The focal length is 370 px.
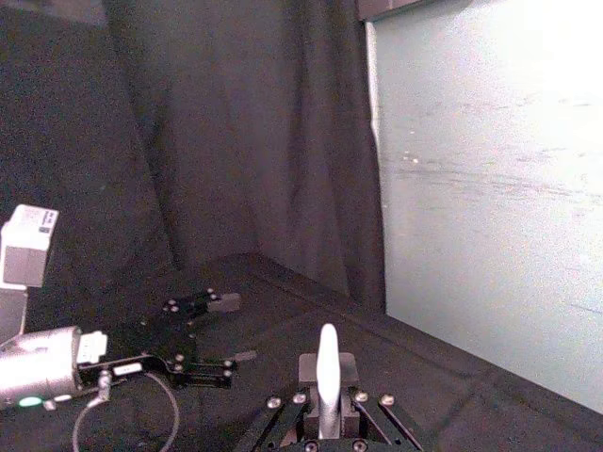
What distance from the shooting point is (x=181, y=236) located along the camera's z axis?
0.807 meters

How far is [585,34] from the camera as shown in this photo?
1.719 feet

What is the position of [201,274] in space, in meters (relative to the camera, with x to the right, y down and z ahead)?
(-0.211, 0.102, 0.786)

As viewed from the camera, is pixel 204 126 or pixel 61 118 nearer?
pixel 61 118

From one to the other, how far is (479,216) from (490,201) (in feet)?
0.123

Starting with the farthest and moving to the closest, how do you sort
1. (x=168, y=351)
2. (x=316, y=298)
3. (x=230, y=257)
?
(x=230, y=257) > (x=316, y=298) > (x=168, y=351)

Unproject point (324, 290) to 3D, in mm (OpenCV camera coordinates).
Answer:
(42, 113, 654)

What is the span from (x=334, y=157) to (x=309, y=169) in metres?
0.065

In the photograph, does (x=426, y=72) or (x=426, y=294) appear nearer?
(x=426, y=72)

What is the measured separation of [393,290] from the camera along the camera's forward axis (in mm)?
952

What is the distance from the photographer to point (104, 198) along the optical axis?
0.695 metres

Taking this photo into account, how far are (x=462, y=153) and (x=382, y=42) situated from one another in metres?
0.295

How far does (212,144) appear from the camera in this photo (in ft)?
2.555

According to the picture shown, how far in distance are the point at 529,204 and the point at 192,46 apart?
2.239ft

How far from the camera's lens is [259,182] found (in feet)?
2.763

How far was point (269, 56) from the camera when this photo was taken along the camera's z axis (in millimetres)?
760

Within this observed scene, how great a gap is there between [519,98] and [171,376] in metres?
0.654

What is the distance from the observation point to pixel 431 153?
76.7cm

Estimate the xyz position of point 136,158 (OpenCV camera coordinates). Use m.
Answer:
(-0.315, -0.130, 0.707)

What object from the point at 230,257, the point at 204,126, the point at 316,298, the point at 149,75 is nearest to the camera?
the point at 316,298

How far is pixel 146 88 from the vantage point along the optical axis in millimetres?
688

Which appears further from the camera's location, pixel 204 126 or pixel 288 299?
pixel 204 126

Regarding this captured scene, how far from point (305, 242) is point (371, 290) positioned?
8.22 inches
